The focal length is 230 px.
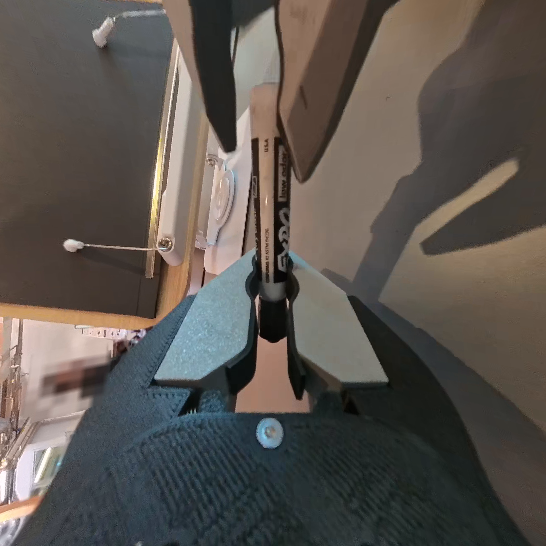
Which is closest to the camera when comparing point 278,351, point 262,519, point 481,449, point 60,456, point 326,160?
point 262,519

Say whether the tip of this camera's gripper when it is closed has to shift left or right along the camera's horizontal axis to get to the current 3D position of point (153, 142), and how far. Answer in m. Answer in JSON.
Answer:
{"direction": "left", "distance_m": 0.106}

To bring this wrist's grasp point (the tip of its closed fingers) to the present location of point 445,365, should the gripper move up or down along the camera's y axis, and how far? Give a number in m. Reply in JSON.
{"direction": "down", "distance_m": 0.053}

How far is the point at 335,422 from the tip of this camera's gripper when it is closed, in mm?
113

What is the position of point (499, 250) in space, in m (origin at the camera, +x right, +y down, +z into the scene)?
(0.083, -0.008, 0.084)

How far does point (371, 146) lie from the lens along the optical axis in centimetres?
13.6

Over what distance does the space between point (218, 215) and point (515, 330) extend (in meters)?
0.331

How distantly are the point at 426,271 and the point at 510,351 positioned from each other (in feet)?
0.130

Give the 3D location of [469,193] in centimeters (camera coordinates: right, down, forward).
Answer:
(8.0, -3.2, 9.3)

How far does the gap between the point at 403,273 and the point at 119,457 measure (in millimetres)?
122

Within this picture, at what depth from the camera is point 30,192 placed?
204mm

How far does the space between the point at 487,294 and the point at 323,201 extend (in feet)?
0.361

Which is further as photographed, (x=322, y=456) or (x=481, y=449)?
(x=481, y=449)

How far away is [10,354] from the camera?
410.1cm

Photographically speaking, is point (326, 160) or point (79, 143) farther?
point (79, 143)

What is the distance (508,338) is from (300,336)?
73 millimetres

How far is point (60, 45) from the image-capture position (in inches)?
8.18

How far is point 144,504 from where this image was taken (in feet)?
0.132

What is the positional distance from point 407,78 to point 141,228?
214 millimetres

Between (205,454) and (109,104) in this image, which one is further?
(109,104)

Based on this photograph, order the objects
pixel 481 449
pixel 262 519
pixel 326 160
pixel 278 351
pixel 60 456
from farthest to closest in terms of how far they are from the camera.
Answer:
pixel 60 456 → pixel 278 351 → pixel 326 160 → pixel 481 449 → pixel 262 519

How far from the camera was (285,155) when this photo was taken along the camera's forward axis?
0.094m

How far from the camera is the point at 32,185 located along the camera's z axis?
0.669ft

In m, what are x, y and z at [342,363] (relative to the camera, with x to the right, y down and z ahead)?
(0.021, 0.027, 0.069)

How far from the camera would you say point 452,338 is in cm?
9.3

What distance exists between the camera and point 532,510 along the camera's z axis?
0.233 feet

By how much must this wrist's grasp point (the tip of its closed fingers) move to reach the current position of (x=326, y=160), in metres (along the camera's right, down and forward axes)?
(0.040, -0.068, 0.016)
